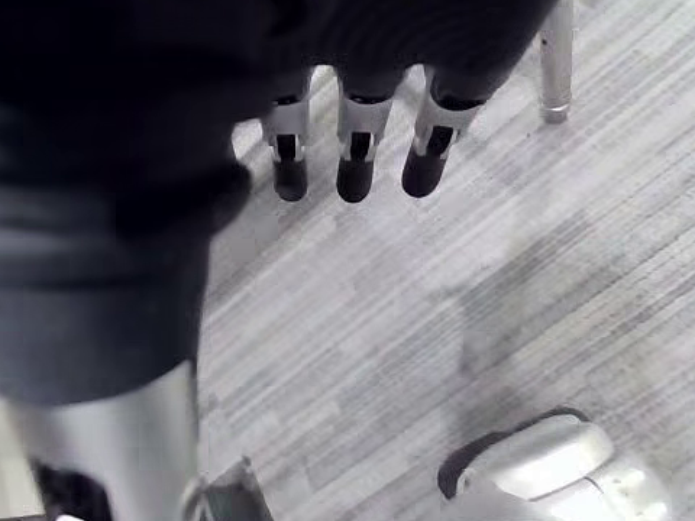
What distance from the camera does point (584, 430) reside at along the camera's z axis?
0.492m

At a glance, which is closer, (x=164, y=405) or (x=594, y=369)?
(x=164, y=405)

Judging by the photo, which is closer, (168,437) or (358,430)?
(168,437)

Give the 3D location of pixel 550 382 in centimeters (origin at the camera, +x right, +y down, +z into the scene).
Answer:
(24.4, 15.0, 56.6)

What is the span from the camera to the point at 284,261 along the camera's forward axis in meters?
0.750

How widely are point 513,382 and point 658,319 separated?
173 mm

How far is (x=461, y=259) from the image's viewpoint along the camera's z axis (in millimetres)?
651

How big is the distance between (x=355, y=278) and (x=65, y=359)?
2.101 feet

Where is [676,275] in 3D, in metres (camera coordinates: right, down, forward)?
(0.378, 0.019, 0.562)

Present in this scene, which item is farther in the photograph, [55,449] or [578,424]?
[578,424]

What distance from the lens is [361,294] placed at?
68.4 cm

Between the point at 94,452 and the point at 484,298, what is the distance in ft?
1.976

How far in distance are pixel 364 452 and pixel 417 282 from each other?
0.252m

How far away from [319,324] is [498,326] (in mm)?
256

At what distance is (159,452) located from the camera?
0.070m

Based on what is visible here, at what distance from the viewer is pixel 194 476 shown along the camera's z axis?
0.260 ft

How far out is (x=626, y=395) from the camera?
0.538m

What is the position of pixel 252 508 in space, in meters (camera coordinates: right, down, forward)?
(-0.139, 0.366, 0.619)

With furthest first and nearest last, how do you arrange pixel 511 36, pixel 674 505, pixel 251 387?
pixel 251 387 → pixel 674 505 → pixel 511 36

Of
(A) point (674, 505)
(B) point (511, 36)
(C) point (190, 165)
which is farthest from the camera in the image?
(A) point (674, 505)

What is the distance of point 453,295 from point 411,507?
0.931ft

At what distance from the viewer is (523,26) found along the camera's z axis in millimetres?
80

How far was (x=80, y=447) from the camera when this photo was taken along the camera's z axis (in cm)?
6.4
